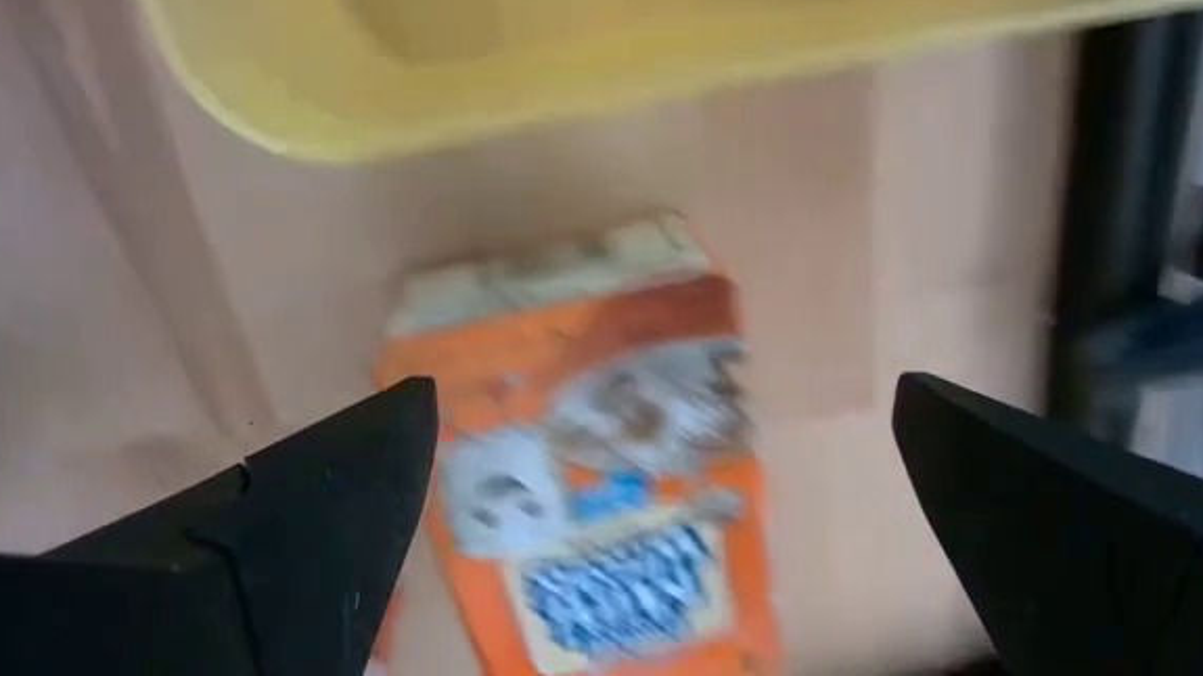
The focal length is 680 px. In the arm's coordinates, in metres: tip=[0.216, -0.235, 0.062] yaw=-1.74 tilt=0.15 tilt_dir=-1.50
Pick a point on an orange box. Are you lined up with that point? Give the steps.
Orange box: pixel (580, 469)
Where the gripper would land: (650, 349)
Gap right in the picture ≈ -0.014 m
Gap up in the picture ≈ -0.028 m
Picture right, in the arm's axes = (cos(yaw), sin(yaw)) = (cos(-1.74), sin(-1.74)) = (-0.168, -0.986)
Picture up, in the arm's axes = (-sin(yaw), cos(yaw)) = (0.986, -0.168)
Move = gap right × picture right + gap up × picture up = -0.014 × (-0.168, -0.986) + (-0.028) × (0.986, -0.168) = (-0.025, 0.019) m
Target = tip + move = (0.216, -0.235) + (-0.025, 0.019) = (0.191, -0.216) m
Distance to move = √((-0.025)² + 0.019²) = 0.031 m
Lined up (within 0.02 m)? 0.031 ≥ 0.02, so no
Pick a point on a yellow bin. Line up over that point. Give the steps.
Yellow bin: pixel (580, 9)
Where the gripper would land: (650, 349)
Gap right in the picture ≈ -0.009 m
Gap up in the picture ≈ 0.064 m
Picture right, in the arm's axes = (cos(yaw), sin(yaw)) = (cos(-1.74), sin(-1.74)) = (-0.168, -0.986)
Picture up, in the arm's axes = (-sin(yaw), cos(yaw)) = (0.986, -0.168)
Move = gap right × picture right + gap up × picture up = -0.009 × (-0.168, -0.986) + 0.064 × (0.986, -0.168) = (0.065, -0.002) m
Target = tip + move = (0.216, -0.235) + (0.065, -0.002) = (0.281, -0.237) m
Distance to move = √(0.065² + (-0.002)²) = 0.065 m
Lined up before the move (within 0.02 m)? 0.065 ≥ 0.02, so no
